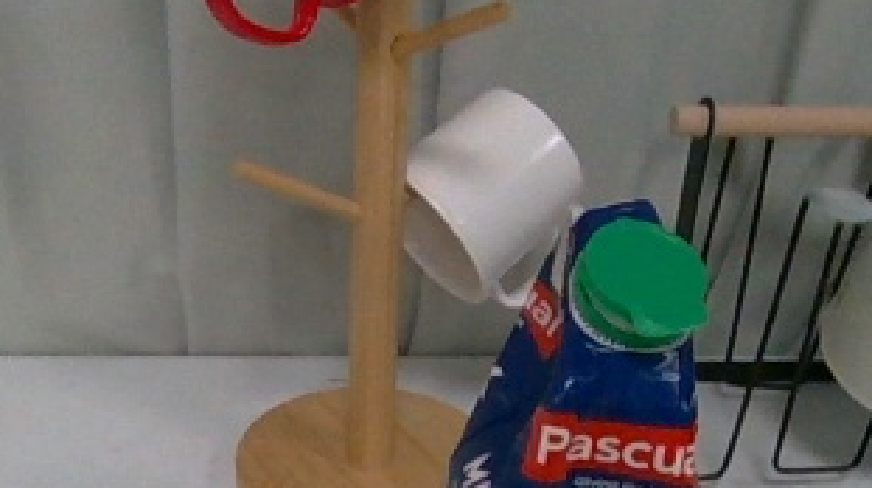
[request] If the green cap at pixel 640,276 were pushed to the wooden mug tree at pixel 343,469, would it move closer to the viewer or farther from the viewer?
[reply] farther
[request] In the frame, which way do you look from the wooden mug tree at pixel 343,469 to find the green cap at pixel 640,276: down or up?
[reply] up
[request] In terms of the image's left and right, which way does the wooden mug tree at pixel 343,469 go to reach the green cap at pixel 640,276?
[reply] right
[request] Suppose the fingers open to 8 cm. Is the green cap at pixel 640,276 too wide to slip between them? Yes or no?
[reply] no
